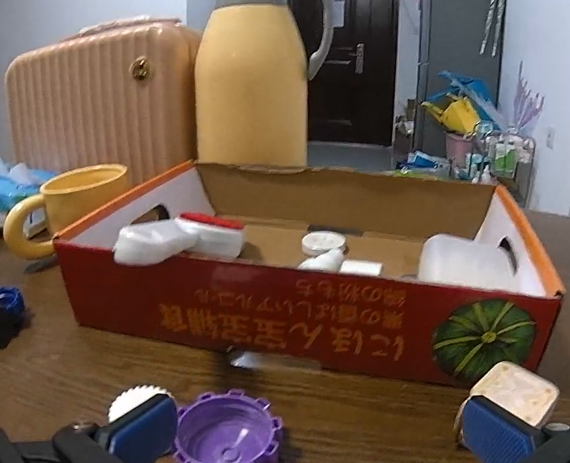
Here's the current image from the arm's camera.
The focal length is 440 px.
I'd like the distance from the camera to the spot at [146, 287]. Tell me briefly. Close to 27 centimetres.
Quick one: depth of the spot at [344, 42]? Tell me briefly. Approximately 427 centimetres.
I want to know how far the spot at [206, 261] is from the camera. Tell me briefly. Roughly 25 centimetres from the viewpoint.
